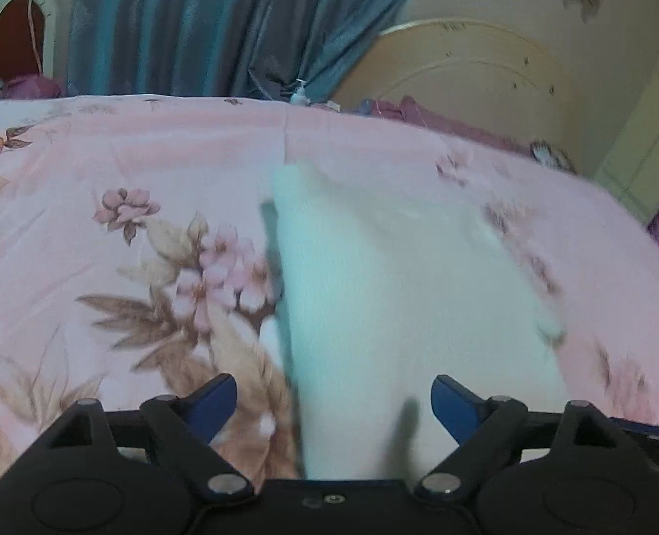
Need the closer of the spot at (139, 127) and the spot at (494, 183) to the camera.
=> spot at (139, 127)
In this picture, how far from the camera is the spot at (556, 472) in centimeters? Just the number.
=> 5.3
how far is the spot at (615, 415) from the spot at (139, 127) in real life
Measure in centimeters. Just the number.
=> 54.7
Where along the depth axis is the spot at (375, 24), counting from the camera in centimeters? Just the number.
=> 125.7
